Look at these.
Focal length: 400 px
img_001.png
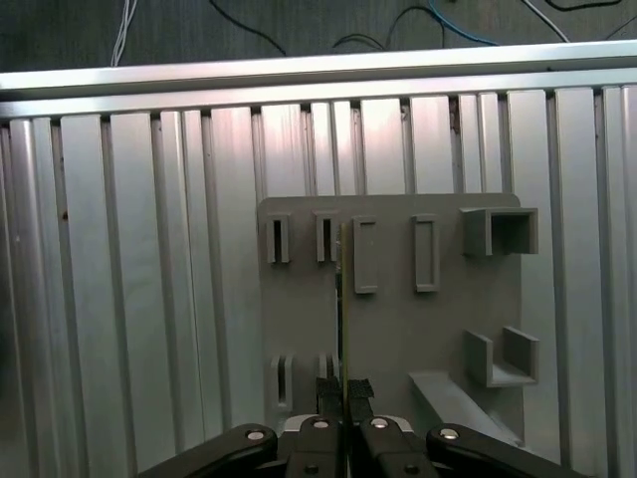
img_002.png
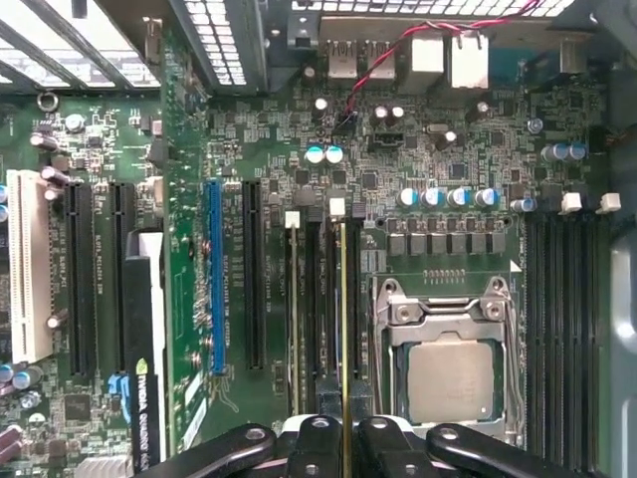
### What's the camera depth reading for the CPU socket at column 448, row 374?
195mm

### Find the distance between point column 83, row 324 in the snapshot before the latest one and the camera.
313mm

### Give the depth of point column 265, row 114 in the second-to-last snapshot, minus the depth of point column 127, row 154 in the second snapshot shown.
124mm

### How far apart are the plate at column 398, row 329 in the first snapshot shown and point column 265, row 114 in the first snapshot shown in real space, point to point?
201mm

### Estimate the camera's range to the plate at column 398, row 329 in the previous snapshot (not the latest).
311mm

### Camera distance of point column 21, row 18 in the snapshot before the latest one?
1136mm

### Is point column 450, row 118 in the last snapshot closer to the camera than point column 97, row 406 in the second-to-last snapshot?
yes

